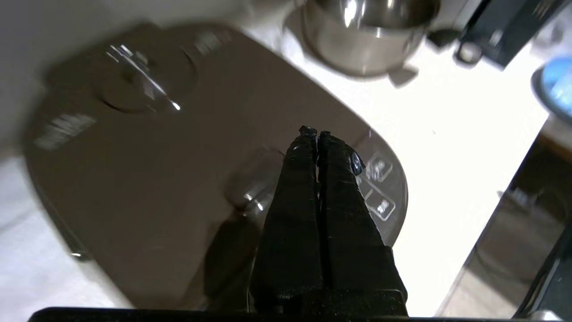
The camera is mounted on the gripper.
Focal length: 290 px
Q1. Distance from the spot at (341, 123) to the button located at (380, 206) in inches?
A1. 3.2 inches

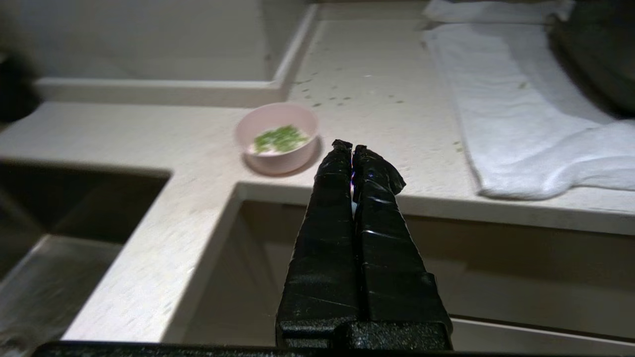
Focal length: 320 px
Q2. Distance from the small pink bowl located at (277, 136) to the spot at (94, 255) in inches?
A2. 18.1 inches

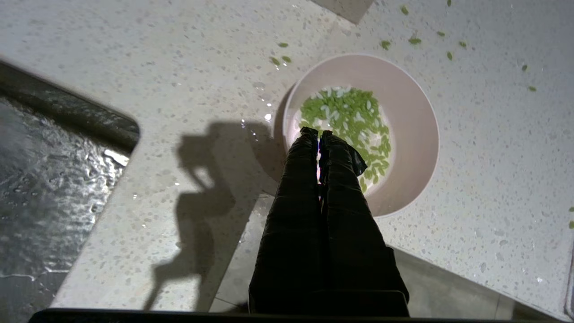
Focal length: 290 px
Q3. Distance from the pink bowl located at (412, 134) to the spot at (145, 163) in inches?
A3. 8.1 inches

